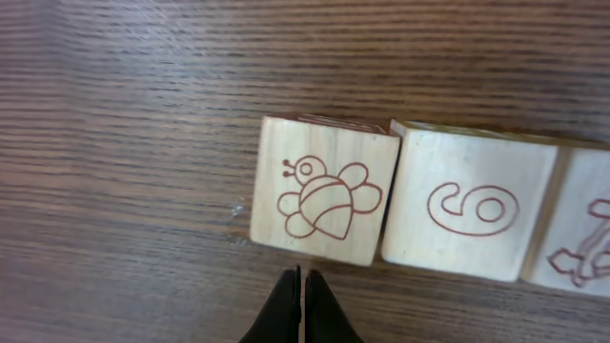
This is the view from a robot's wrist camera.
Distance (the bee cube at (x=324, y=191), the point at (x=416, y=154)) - 2 centimeters
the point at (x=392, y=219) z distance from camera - 7 centimeters
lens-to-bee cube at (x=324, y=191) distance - 7 centimeters
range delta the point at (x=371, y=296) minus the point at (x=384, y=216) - 4 centimeters
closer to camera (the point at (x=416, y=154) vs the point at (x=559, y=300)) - The point at (x=416, y=154)
